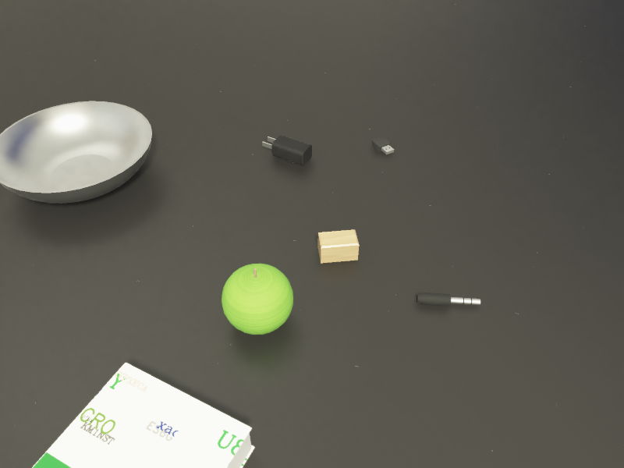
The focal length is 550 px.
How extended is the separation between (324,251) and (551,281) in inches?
9.20

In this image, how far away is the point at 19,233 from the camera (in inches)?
24.01

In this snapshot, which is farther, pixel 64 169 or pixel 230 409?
pixel 64 169

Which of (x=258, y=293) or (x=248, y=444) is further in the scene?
(x=258, y=293)

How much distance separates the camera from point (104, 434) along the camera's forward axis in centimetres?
41.0

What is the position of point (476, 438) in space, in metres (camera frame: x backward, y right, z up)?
(-0.443, 0.132, -0.164)

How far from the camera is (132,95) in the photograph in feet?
2.695

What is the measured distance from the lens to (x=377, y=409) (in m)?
0.460

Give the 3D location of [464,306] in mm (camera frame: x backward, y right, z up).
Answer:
(-539, 149, -71)

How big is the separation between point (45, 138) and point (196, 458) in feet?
1.609

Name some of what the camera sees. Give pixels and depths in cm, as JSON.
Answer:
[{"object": "plug", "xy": [444, 299], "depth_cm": 53.1}, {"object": "charger", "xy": [289, 149], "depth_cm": 69.0}, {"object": "bowl", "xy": [73, 151], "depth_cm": 71.1}, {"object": "block", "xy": [338, 246], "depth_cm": 56.3}]

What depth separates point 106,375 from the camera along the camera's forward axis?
48.3cm

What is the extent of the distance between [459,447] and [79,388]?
0.320 metres

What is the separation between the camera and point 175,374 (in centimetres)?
48.4

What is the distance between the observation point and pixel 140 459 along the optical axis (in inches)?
15.62

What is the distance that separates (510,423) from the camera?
1.482 feet

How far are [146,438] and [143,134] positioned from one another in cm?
40.7
